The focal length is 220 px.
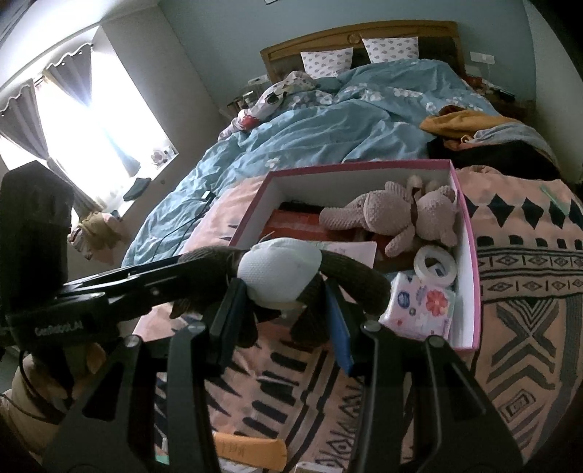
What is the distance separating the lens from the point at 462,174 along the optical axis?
0.330 m

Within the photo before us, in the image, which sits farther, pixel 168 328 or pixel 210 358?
pixel 168 328

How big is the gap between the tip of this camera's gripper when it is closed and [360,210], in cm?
18.2

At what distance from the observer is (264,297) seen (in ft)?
0.360

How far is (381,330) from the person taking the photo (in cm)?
7.0

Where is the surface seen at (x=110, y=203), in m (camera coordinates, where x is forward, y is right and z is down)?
(1.815, -1.798, -0.251)

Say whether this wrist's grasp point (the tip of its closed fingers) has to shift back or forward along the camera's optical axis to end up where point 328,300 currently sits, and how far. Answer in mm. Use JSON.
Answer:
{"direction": "back", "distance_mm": 28}

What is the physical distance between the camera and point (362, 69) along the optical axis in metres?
1.060

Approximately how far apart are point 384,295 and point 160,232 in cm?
93.4

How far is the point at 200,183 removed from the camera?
932 millimetres

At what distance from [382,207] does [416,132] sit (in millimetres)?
549

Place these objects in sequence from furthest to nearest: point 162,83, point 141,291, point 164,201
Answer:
point 162,83 → point 164,201 → point 141,291

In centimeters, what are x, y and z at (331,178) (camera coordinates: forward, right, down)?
(33.5, 7.5, -7.7)

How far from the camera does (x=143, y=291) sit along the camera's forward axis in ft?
0.299

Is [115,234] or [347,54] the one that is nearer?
[347,54]

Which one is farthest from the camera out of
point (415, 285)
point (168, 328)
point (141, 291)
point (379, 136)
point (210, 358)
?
point (379, 136)

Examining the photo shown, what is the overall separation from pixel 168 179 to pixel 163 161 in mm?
267

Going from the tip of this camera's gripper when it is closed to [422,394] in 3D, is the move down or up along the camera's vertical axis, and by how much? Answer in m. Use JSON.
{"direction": "down", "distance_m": 0.018}

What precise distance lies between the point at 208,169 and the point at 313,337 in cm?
102.7

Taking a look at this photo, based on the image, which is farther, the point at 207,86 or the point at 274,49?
the point at 207,86

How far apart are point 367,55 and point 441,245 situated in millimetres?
1771

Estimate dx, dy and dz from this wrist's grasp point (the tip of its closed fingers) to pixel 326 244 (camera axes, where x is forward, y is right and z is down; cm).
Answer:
(14.1, 5.2, -1.7)

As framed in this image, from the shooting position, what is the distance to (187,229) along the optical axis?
2.419 feet

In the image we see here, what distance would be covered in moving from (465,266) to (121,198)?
2.583 m

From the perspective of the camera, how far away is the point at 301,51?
1.498 m

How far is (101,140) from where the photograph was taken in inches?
62.12

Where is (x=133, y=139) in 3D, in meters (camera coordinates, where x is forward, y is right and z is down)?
(1.836, -1.571, -0.935)
